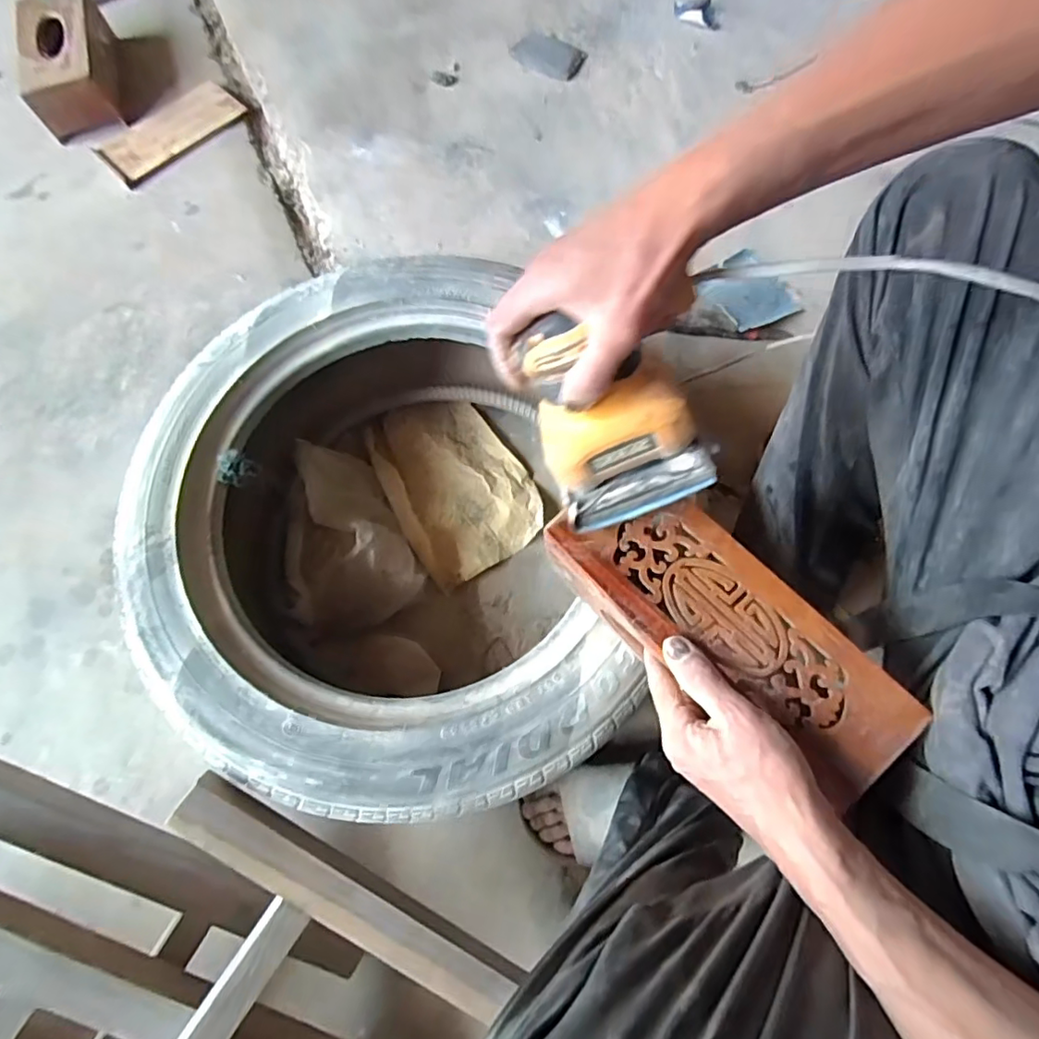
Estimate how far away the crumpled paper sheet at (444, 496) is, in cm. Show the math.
Opposite edges: (407, 406), (489, 570)
Actual size ≈ 24.9 cm
Apparent size = √((489 − 407)² + (570 − 406)²) = 183 px
Focal length ≈ 580 px
Distance from the camera = focal length × actual size ÷ apparent size = 580 × 24.9 ÷ 183 = 78.9 cm
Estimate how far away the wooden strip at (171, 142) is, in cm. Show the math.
Opposite edges: (112, 169), (230, 93)
Actual size ≈ 25.3 cm
Apparent size = √((230 − 112)² + (169 − 93)²) = 140 px
Distance from the camera = focal length × actual size ÷ apparent size = 580 × 25.3 ÷ 140 = 104.8 cm
